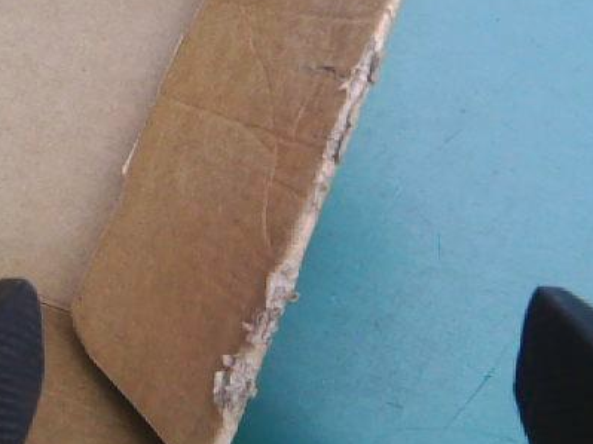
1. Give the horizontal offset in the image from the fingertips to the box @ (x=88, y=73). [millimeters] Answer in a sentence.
Seen from the wrist camera, the box @ (x=88, y=73) is offset from the fingertips by 76 millimeters to the left.
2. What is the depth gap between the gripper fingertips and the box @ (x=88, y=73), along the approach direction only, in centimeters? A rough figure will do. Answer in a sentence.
The approach-axis offset between the TCP and the box @ (x=88, y=73) is 18 centimeters.
